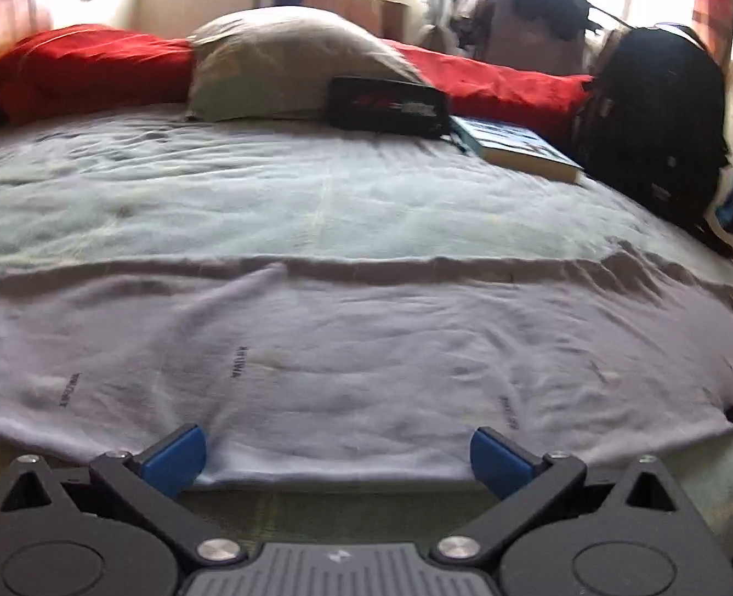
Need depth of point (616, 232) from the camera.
From the lens, point (616, 232) is about 0.442 m away.
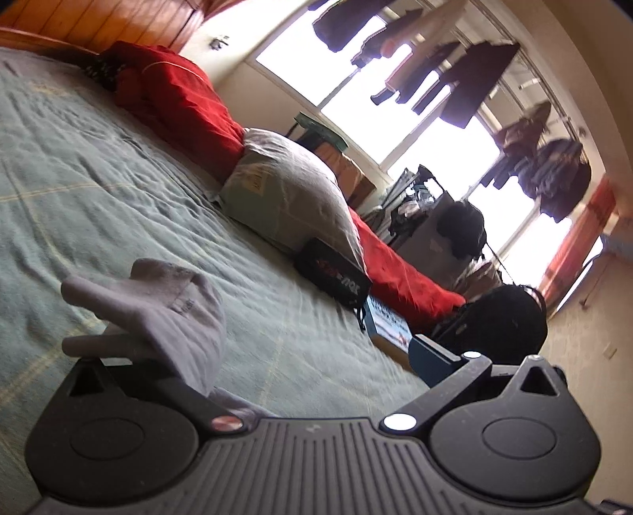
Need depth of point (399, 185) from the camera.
From the lens, point (399, 185) is about 2.198 m away.
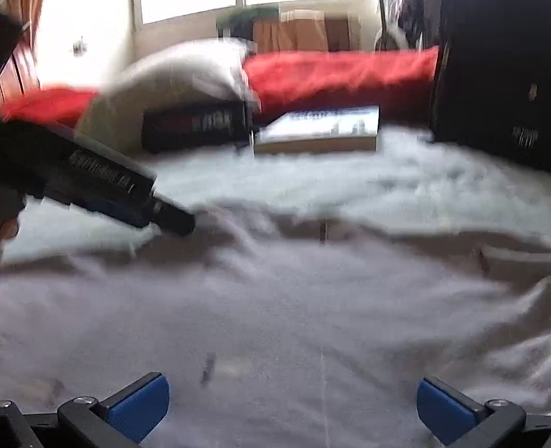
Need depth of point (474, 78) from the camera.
From the lens, point (474, 78) is about 0.547 m away.
